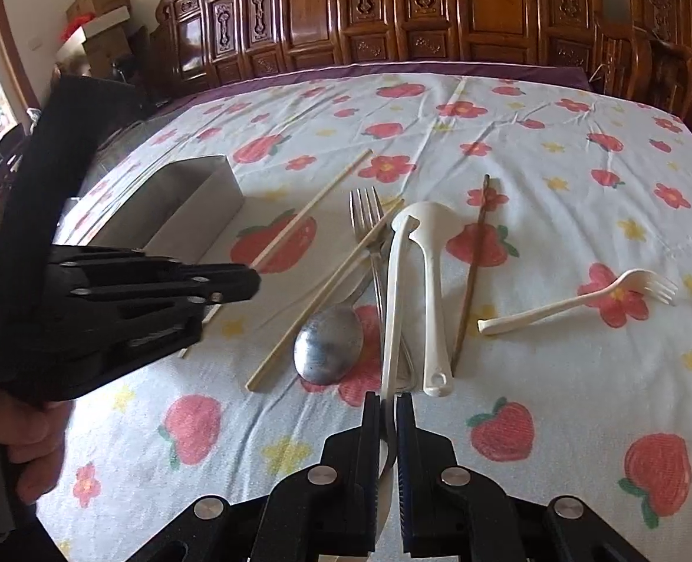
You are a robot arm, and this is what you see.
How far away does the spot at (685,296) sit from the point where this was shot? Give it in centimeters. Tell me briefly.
In camera coordinates, the spot at (685,296) has a depth of 17.6 cm.

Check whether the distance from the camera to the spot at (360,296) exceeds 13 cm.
Yes

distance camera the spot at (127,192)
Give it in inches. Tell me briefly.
The spot at (127,192) has a depth from the camera of 20.1 in.

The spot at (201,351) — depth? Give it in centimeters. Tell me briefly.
The depth of the spot at (201,351) is 24.2 cm.

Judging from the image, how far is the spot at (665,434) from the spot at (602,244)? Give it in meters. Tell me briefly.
distance from the spot at (665,434) to the spot at (602,244) is roughly 0.153 m

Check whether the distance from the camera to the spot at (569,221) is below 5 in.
No

